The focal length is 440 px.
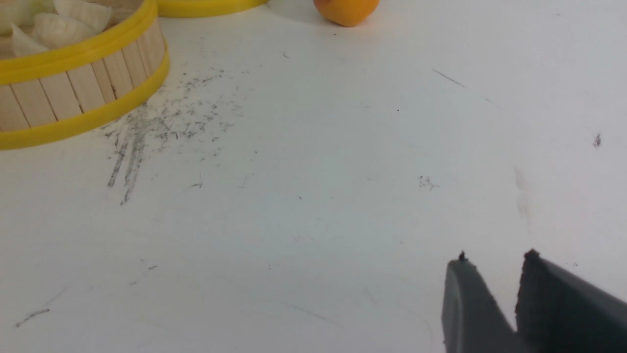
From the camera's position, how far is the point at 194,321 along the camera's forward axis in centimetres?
24.4

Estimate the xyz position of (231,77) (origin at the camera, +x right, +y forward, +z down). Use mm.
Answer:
(-80, 429, -102)

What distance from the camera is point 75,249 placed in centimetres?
28.2

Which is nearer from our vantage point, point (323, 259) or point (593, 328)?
point (593, 328)

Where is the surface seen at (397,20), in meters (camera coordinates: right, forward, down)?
(0.095, 0.511, -0.186)

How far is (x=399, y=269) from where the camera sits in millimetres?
266

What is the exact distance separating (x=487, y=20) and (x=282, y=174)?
33.3 cm

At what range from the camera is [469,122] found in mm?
369

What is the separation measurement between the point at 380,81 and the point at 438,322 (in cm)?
24.7

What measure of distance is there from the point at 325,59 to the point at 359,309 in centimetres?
28.3

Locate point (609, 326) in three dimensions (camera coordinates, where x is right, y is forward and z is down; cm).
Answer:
(6.0, 9.1, 2.9)

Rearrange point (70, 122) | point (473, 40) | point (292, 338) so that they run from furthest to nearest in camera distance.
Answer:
point (473, 40) > point (70, 122) > point (292, 338)

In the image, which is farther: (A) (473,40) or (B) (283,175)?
(A) (473,40)

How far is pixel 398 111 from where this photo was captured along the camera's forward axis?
384 mm

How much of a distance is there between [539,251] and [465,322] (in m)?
0.210

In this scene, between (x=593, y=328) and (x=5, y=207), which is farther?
(x=5, y=207)

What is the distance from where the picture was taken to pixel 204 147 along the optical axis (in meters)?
0.353

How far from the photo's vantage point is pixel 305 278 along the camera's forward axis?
263 millimetres

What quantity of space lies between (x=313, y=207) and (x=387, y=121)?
0.378 feet

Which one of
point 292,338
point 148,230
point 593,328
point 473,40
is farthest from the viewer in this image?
point 473,40

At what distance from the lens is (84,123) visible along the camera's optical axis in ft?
1.187

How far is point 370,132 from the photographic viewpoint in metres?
0.362

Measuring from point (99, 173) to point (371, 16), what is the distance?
34.9 cm
